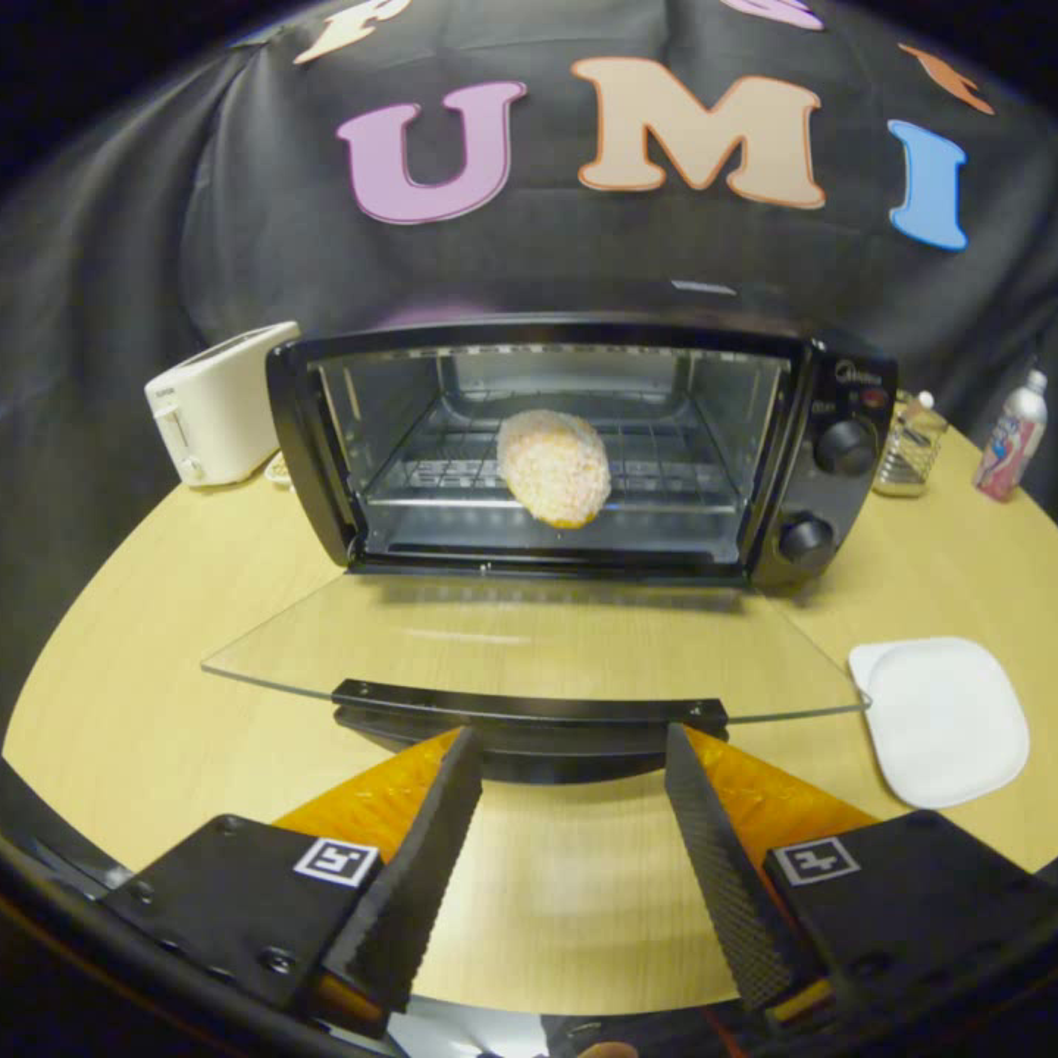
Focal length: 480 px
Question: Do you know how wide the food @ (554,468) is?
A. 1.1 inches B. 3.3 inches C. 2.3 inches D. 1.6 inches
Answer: C

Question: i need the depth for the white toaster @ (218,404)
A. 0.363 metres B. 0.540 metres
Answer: A

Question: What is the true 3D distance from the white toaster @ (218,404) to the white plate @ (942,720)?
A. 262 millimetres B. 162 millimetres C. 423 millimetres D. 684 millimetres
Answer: D

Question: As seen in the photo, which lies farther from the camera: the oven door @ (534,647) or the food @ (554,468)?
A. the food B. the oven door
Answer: B

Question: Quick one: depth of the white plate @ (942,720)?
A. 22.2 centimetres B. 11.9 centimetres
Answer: A

